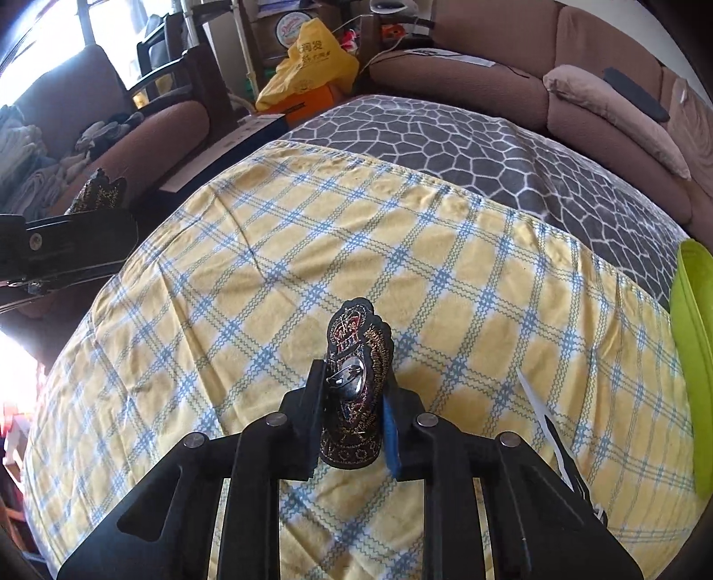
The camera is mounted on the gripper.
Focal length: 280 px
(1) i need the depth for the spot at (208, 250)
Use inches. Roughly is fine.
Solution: 7
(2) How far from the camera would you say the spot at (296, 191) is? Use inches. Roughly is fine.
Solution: 8
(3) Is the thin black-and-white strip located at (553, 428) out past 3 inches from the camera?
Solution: Yep.
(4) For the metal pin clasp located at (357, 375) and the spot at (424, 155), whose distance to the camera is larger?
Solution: spot at (424, 155)
